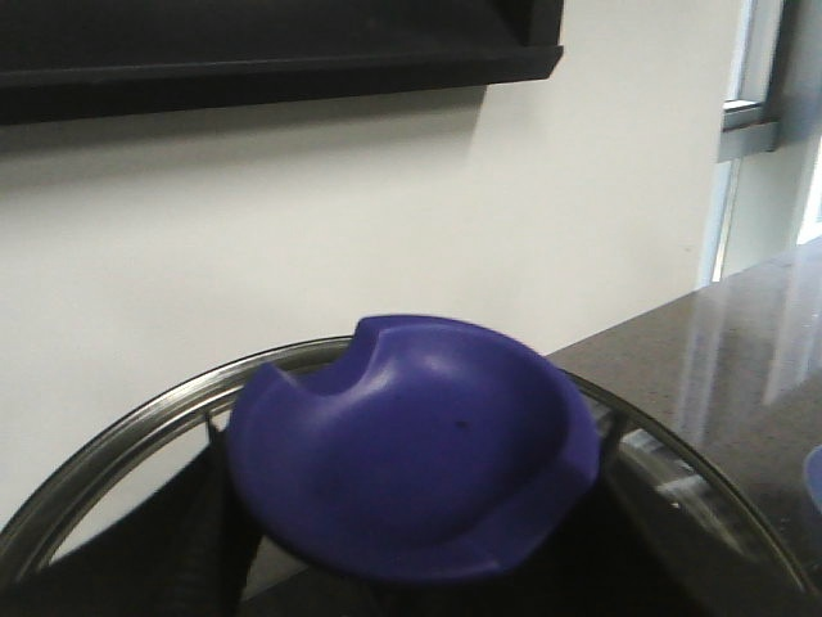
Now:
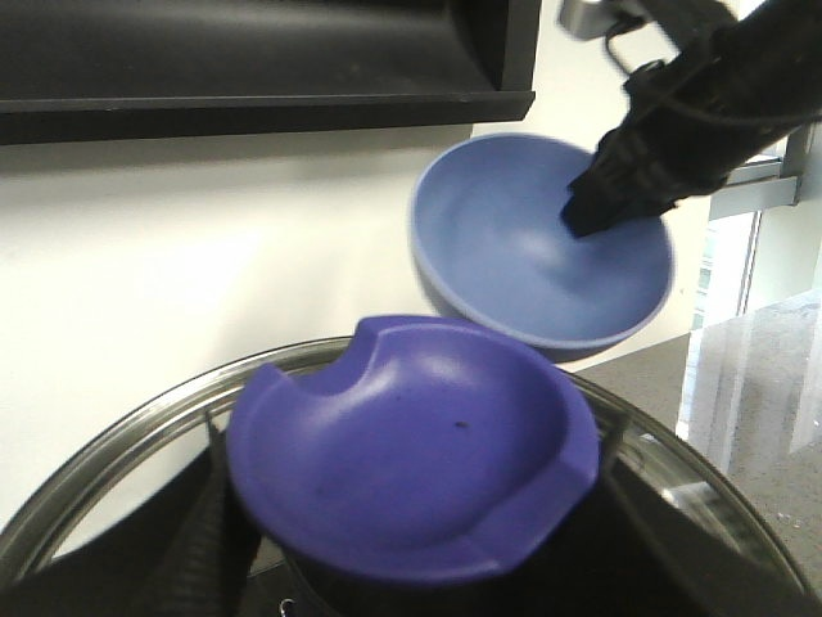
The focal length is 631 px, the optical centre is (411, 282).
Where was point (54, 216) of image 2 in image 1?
[32, 206]
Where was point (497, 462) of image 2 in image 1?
moved
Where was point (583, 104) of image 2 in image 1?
[598, 57]
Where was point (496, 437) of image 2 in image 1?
moved
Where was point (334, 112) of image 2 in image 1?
[351, 76]
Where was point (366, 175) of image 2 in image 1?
[376, 143]
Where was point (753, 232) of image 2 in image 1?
[731, 180]
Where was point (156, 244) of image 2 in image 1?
[149, 232]
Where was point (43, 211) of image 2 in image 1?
[18, 201]
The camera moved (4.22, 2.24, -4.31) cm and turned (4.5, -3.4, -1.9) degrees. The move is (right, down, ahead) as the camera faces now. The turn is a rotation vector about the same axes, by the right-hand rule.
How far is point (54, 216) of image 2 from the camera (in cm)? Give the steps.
In image 1: (32, 206)
Lens distortion: small
With the camera's turn undone = (32, 206) rotated by (-4.5, 3.4, 1.9) degrees = (85, 246)
Shift in x = 85 - 54 = 31 px
Pixels from centre = 85 - 411 = -326 px
Depth = (focal length · move right - pixels from centre · move ahead) / shift = (631 · 4.22 - (-326) · (-4.31)) / 31 = (2662.82 - 1405.06) / 31 = 1257.76 / 31 = 40.6 cm
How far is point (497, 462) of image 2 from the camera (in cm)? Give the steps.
In image 1: it moved, so can't triangulate
Depth ≈ 10.5 cm
